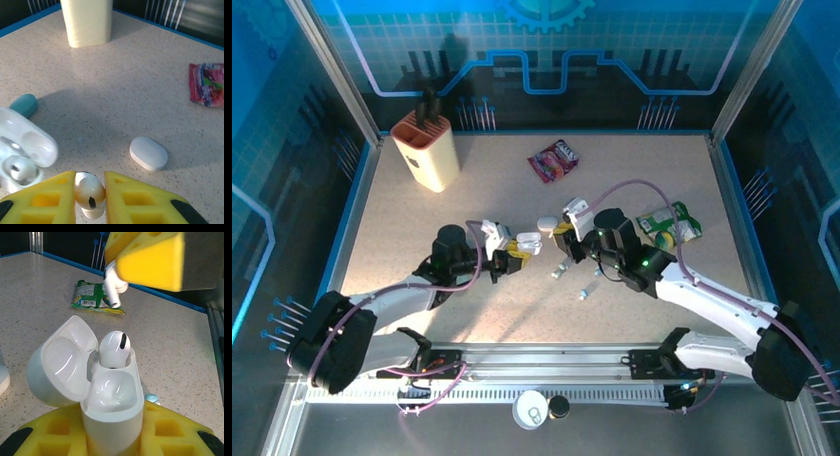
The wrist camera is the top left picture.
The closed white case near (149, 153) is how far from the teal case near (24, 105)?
about 24.4 cm

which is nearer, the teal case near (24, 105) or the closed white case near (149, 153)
the closed white case

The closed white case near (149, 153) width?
about 5.9 cm

